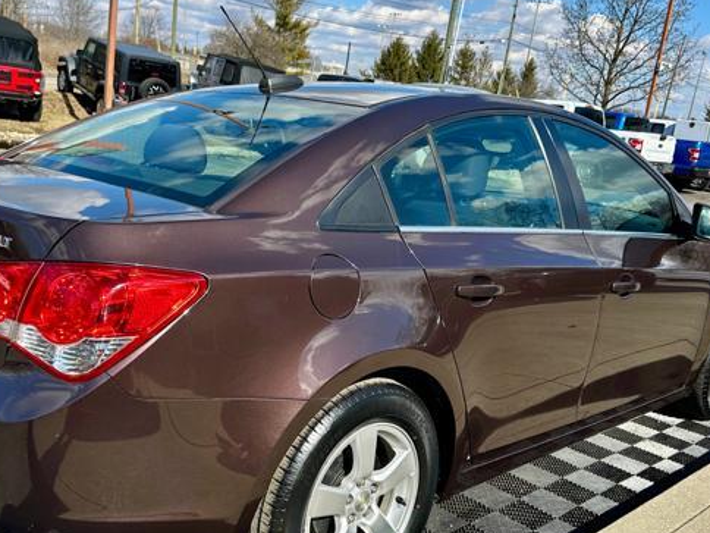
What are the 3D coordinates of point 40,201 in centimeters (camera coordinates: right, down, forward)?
(-84, -17, 214)

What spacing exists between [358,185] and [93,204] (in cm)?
79

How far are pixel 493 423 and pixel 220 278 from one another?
49.4 inches

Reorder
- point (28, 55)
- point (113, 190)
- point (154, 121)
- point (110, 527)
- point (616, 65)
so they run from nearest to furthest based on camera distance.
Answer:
1. point (110, 527)
2. point (113, 190)
3. point (154, 121)
4. point (28, 55)
5. point (616, 65)

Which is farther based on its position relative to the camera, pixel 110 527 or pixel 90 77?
pixel 90 77

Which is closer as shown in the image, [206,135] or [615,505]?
[206,135]

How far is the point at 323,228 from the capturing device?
2316 millimetres

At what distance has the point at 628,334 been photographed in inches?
135

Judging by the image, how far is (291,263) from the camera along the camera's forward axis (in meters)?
2.17

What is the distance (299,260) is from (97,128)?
1.40 m

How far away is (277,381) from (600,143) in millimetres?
2113

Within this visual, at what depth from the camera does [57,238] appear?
1921 millimetres

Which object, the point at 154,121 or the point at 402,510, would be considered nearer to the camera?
the point at 402,510

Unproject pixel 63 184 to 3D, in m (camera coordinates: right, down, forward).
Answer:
(-0.87, -0.25, 2.39)

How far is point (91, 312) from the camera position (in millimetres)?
1874

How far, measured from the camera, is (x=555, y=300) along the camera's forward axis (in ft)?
9.67

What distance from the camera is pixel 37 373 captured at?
188cm

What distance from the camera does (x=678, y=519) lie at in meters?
3.06

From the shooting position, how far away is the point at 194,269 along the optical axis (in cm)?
199

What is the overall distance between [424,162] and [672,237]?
1.61 metres

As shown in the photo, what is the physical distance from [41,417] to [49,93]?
2724 cm

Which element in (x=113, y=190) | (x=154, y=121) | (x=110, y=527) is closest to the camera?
(x=110, y=527)

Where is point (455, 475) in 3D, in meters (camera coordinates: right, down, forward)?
(0.34, 0.70, 2.72)
